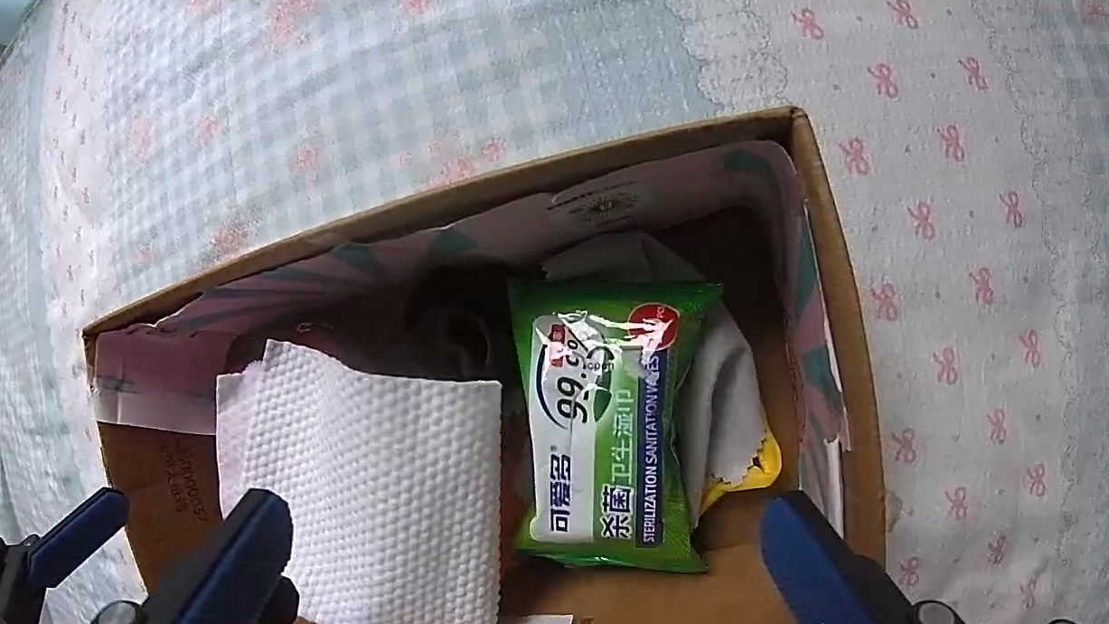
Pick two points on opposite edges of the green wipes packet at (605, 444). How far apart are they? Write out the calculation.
Real size: about 10.1 cm
Edges: (599, 564), (615, 283)
Size in pixels = sqrt((615 - 599)^2 + (564 - 283)^2) = 281 px
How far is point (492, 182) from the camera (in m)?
0.140
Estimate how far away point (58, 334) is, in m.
0.413
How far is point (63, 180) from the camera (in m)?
0.391
